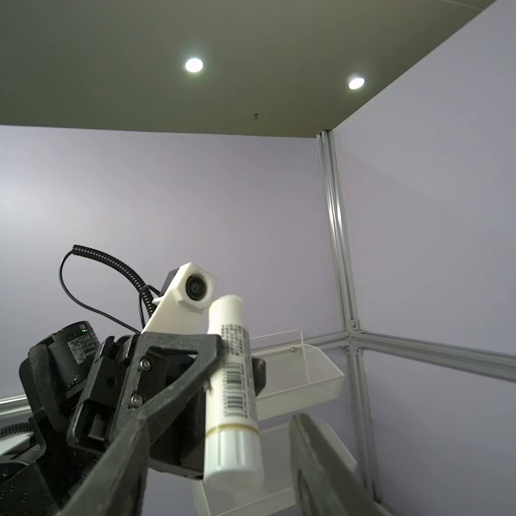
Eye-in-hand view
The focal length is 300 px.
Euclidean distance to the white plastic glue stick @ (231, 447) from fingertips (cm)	4
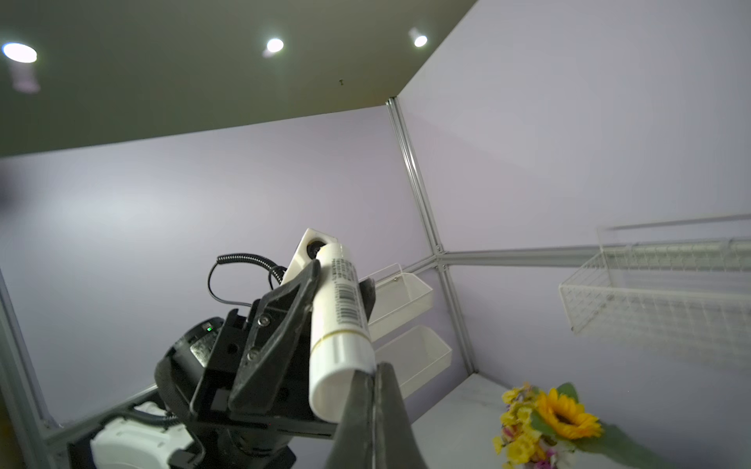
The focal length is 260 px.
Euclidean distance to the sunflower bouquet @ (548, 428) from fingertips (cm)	39
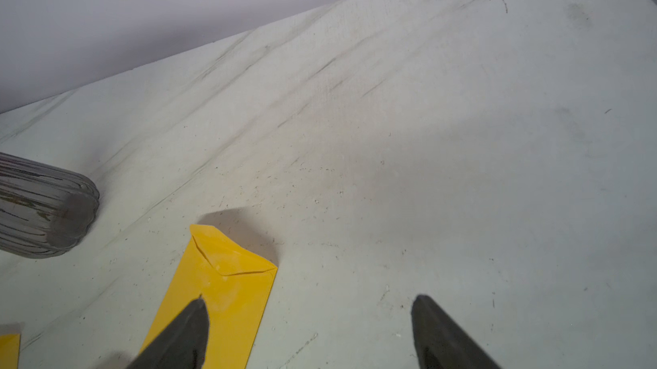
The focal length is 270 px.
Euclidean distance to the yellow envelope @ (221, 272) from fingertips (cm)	19
